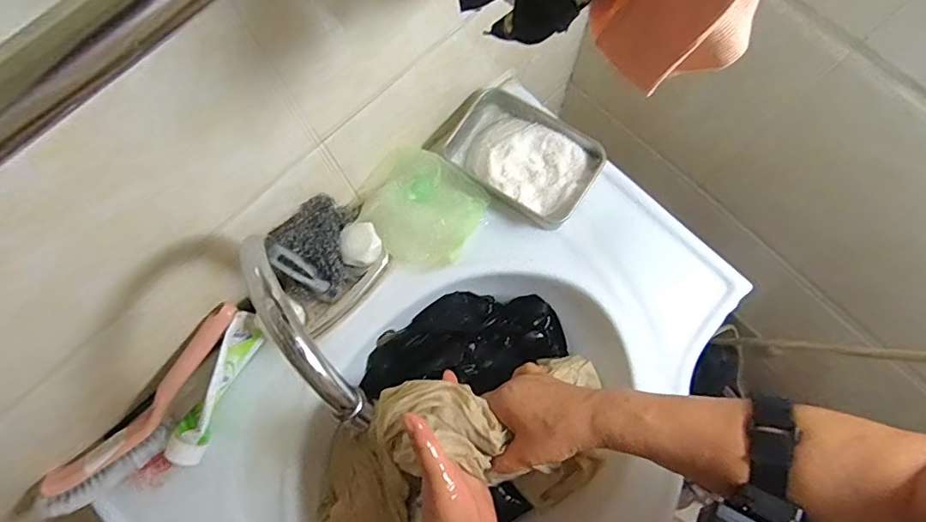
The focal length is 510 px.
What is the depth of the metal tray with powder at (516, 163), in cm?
53.2
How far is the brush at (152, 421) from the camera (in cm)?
48.5
